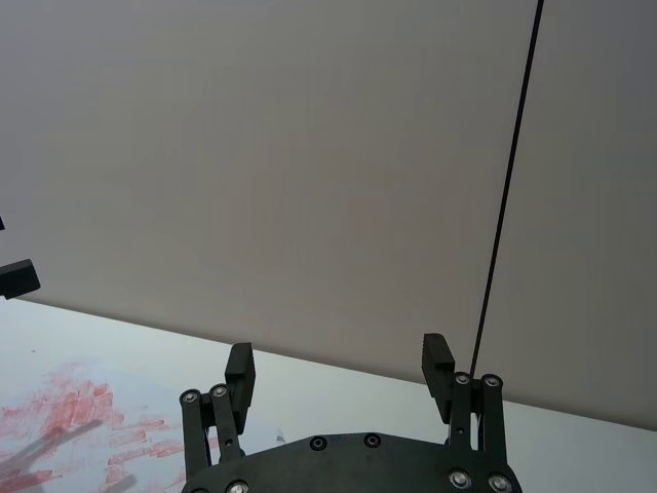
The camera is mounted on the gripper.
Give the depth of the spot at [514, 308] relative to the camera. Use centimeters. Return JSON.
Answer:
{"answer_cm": 38.3}
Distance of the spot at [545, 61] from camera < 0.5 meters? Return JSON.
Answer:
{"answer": true}
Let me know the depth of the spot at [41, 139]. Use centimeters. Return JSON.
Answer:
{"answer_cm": 51.5}
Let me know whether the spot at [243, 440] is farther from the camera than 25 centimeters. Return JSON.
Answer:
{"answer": true}
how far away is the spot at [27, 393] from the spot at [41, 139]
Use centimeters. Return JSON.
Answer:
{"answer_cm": 31.2}
